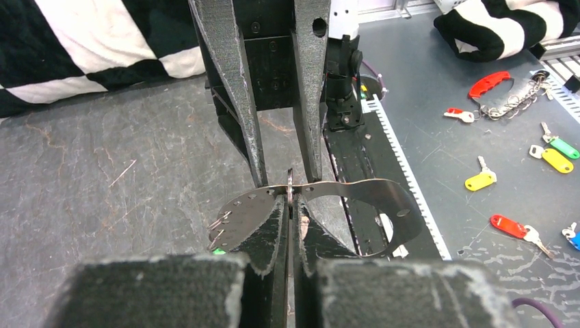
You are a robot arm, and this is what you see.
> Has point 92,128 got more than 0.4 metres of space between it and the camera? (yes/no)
yes
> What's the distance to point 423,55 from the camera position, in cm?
Approximately 68.4 centimetres.
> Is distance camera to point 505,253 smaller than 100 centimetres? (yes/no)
yes
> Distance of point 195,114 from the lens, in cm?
63.3 centimetres, roughly.
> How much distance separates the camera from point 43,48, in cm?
I'd say 54.3 centimetres.
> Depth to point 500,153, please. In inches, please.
About 20.4 inches.
